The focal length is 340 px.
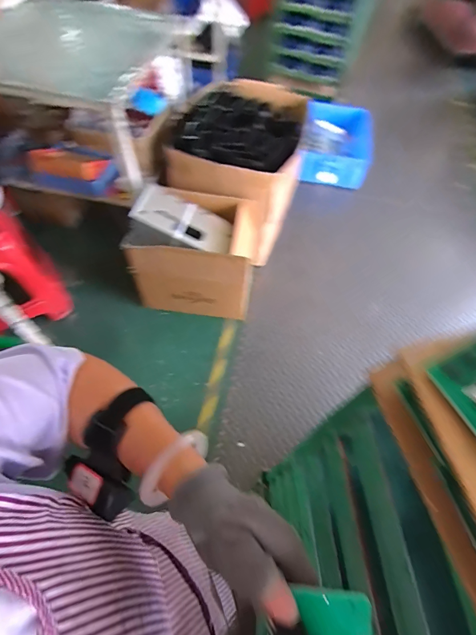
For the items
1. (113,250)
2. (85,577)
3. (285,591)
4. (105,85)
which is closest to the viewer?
(285,591)

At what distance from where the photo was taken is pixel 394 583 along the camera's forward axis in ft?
1.067

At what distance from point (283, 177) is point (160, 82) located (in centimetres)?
125.1

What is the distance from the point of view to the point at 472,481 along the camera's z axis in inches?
7.56

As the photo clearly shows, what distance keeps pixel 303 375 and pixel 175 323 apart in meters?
0.602

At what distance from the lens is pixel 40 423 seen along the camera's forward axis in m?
0.271

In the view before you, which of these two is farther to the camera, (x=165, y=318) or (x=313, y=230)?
(x=313, y=230)

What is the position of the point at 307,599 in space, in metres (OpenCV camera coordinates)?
(0.042, 0.170, 0.203)

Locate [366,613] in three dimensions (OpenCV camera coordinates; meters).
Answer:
(0.076, 0.175, 0.198)

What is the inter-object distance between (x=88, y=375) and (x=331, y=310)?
1.319 metres

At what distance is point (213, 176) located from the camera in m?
1.391

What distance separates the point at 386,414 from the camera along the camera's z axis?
262 millimetres

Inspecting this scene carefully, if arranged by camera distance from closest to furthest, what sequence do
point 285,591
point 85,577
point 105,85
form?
point 285,591 < point 85,577 < point 105,85

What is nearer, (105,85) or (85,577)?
(85,577)

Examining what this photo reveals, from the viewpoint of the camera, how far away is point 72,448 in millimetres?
324

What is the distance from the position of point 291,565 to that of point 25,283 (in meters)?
1.351

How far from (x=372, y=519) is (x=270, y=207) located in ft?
4.220

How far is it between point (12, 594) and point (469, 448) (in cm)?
26.9

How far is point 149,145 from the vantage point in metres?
1.340

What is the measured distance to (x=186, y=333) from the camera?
148.1 cm

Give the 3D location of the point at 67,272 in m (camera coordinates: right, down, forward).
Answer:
(-0.780, -0.204, 1.530)

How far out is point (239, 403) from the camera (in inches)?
52.86

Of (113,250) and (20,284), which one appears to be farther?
(113,250)
